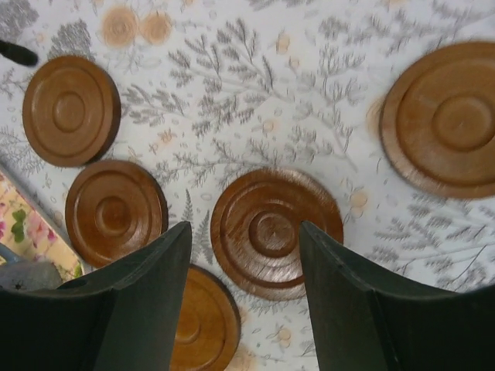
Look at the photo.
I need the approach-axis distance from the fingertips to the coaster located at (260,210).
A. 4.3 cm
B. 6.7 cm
B. 6.7 cm
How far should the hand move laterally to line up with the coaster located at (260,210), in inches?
0.4 in to the right
